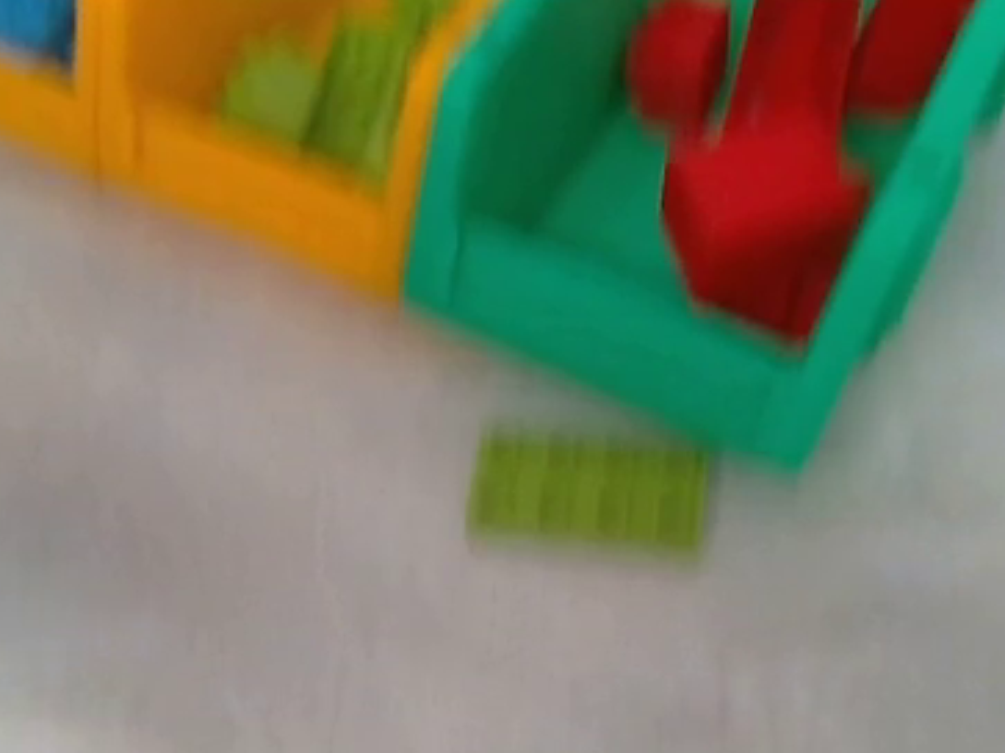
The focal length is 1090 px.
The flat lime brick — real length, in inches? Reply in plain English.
It measures roughly 2.5 inches.

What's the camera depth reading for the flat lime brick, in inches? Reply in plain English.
It's about 11.7 inches away.

